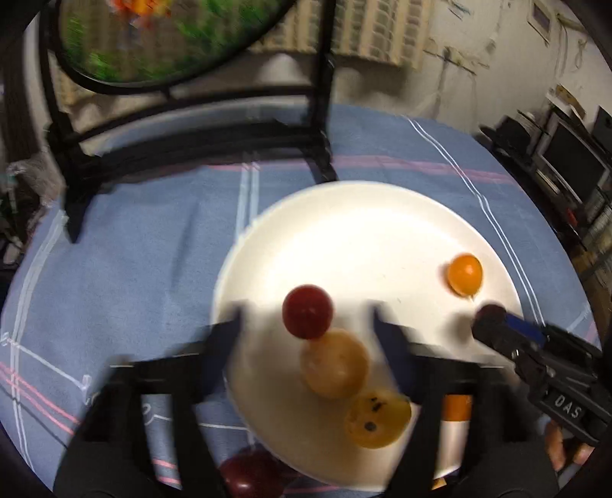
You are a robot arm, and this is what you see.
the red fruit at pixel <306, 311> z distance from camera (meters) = 0.116
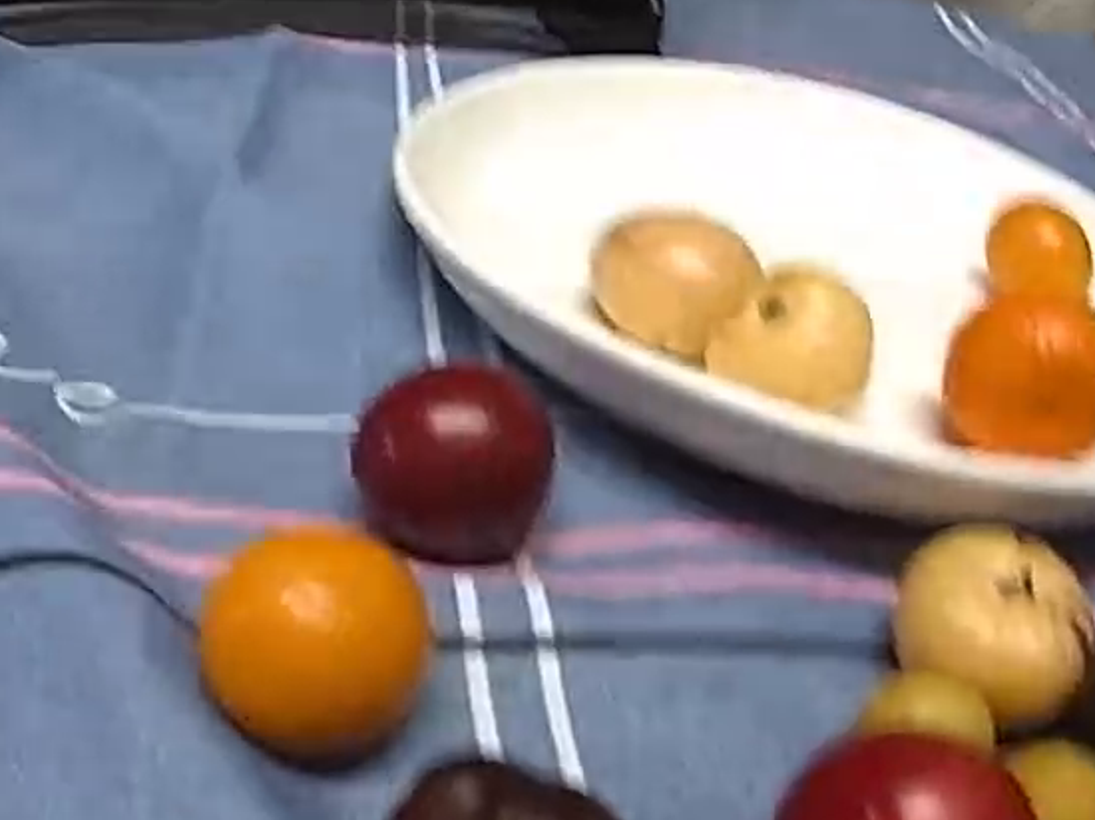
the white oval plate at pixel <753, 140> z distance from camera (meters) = 0.409
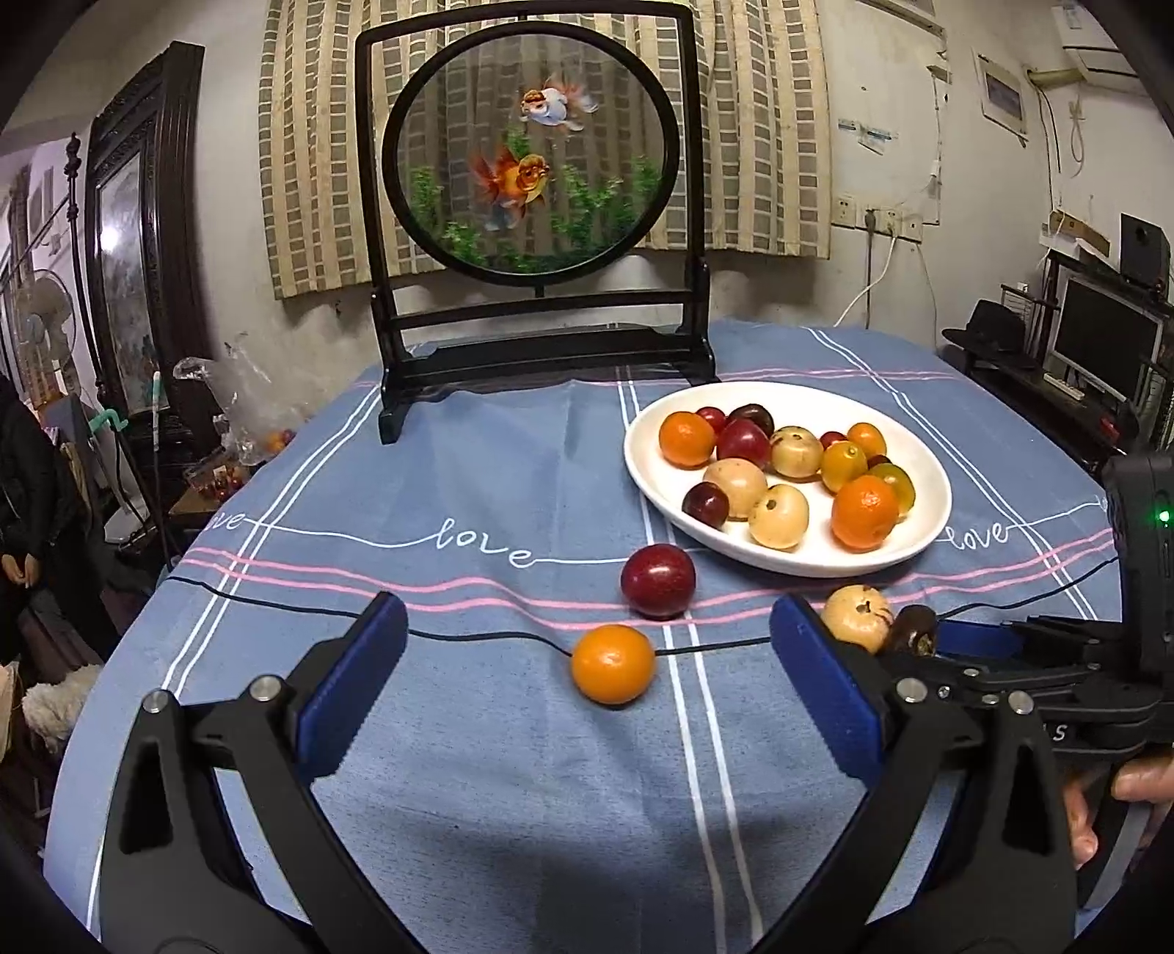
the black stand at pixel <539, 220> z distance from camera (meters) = 0.409
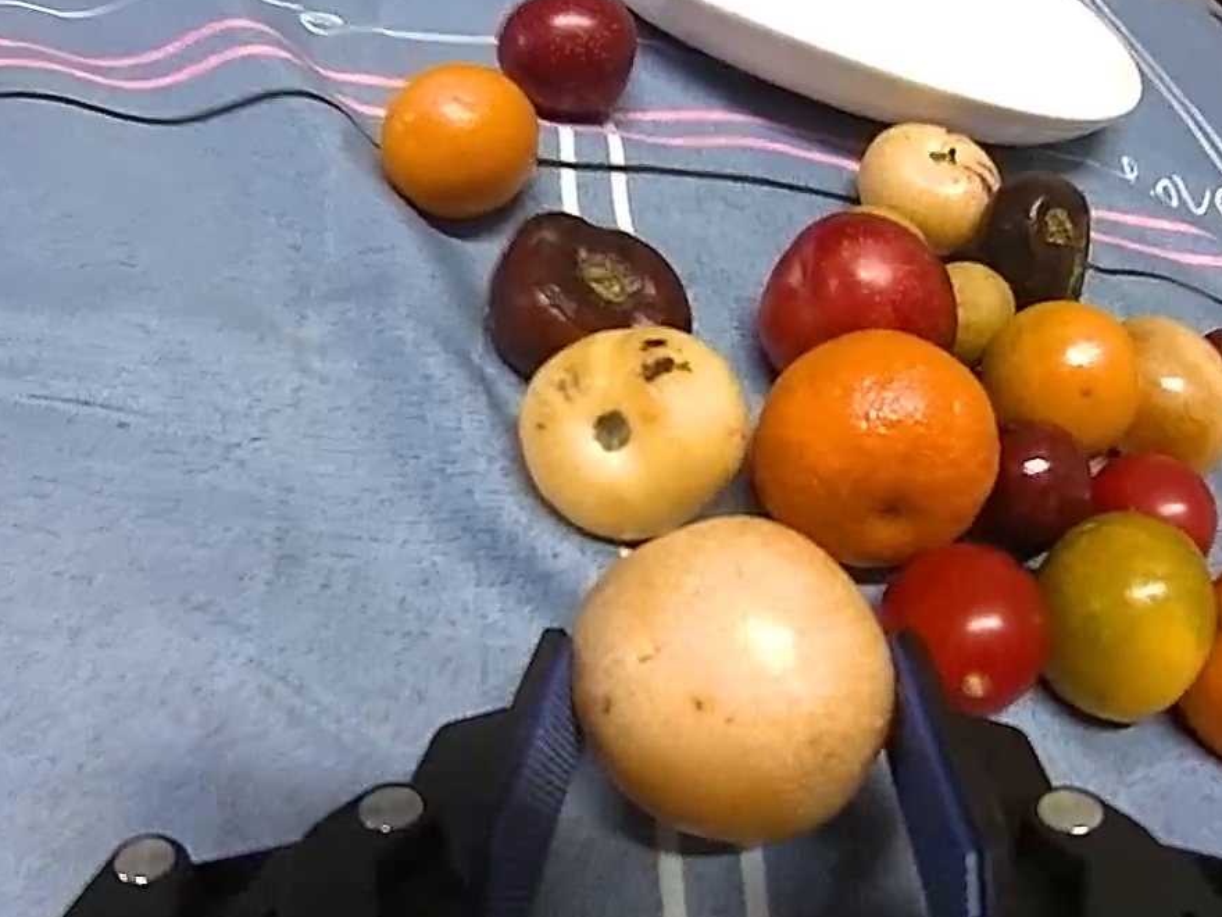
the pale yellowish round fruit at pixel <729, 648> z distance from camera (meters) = 0.102
